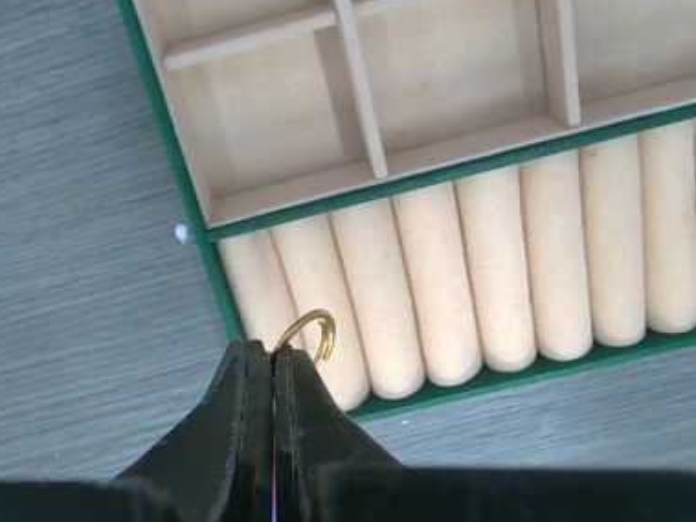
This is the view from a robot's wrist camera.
Q1. Report the depth value at point (x=67, y=456).
A1. 23.3 cm

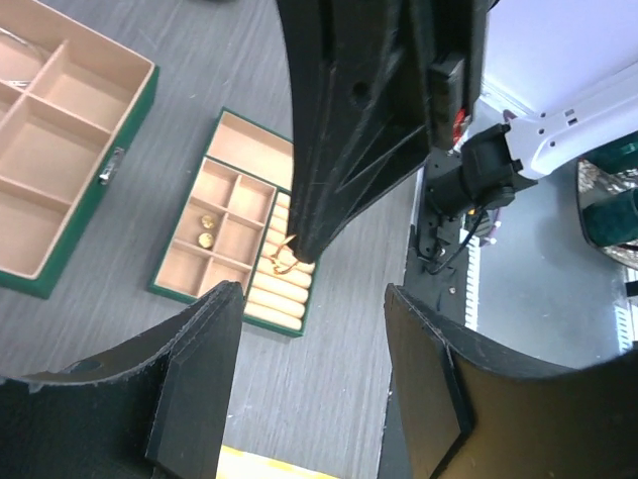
Q2. Report the depth value at point (x=608, y=55).
A2. 64.7 cm

